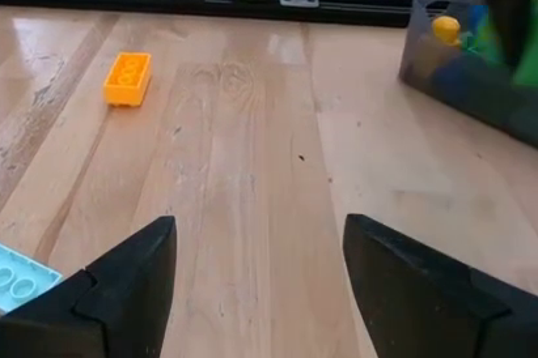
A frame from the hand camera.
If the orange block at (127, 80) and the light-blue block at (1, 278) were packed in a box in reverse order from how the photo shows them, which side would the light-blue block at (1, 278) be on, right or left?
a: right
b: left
a
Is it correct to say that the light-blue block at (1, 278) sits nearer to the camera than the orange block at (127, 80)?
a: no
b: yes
b
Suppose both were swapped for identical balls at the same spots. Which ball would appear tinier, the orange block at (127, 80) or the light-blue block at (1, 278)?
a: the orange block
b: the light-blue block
a
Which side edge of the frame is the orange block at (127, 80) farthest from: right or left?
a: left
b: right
b
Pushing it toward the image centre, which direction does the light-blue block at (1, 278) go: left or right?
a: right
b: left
a
